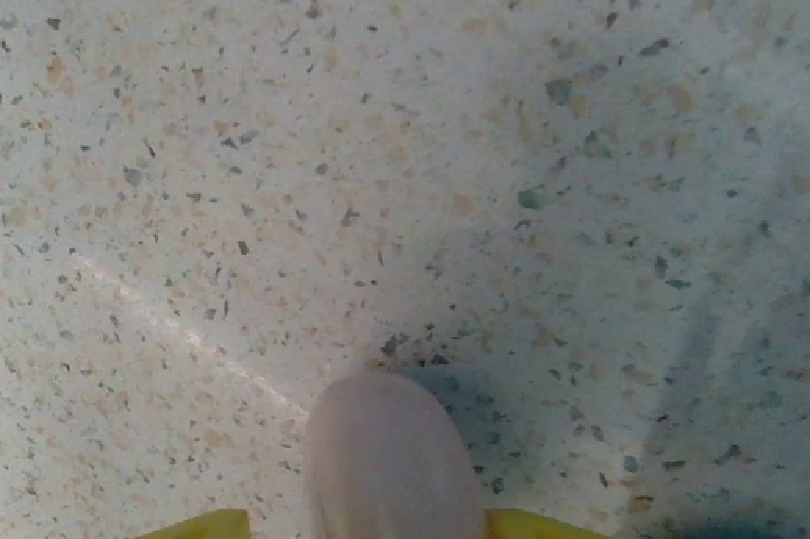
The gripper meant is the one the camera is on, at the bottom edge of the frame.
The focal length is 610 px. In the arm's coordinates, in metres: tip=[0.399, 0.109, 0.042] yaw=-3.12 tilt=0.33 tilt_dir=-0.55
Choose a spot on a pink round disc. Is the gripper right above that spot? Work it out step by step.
Pink round disc: at (393, 538)
Spot straight below the gripper: (366, 538)
Offset right in the image ≈ 0.007 m
Offset up in the image ≈ 0.010 m
Image right, in the arm's axes = (cos(yaw), sin(yaw)) = (cos(-3.12), sin(-3.12)) = (-1.000, -0.022)
Image up, in the arm's axes = (-sin(yaw), cos(yaw)) = (0.022, -1.000)
Move = offset right × image right + offset up × image up = 0.007 × (-1.000, -0.022) + 0.010 × (0.022, -1.000) = (-0.007, -0.010) m
Target = tip + move = (0.399, 0.109) + (-0.007, -0.010) = (0.392, 0.099) m
Length of the move = √((-0.007)² + (-0.010)²) = 0.012 m
Lined up (within 0.02 m)? 0.012 < 0.02, so yes
